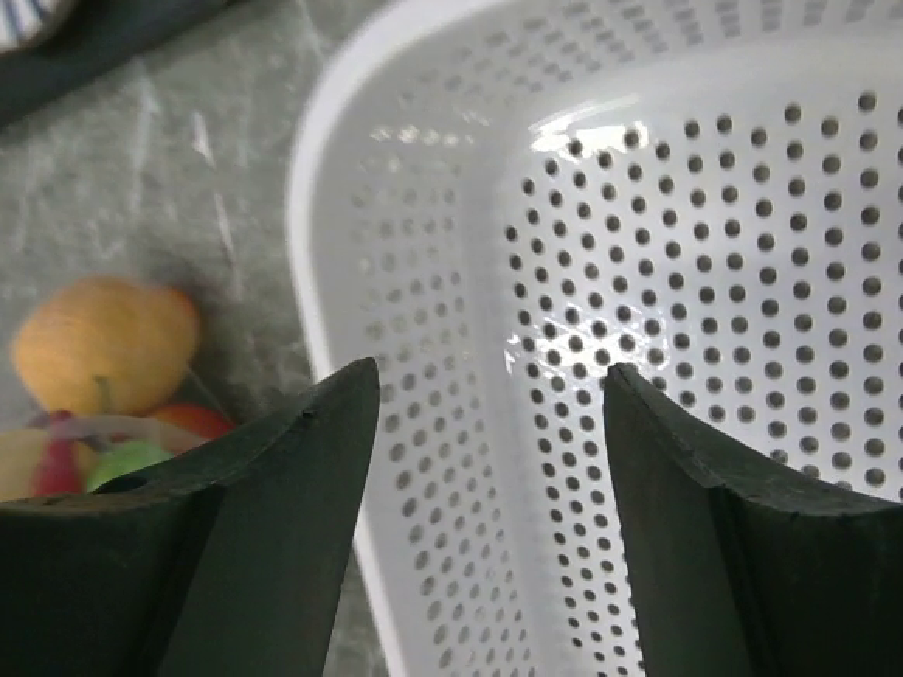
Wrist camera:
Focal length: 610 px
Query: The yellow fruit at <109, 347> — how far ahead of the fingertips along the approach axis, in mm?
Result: 83
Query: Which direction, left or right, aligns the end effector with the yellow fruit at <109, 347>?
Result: left
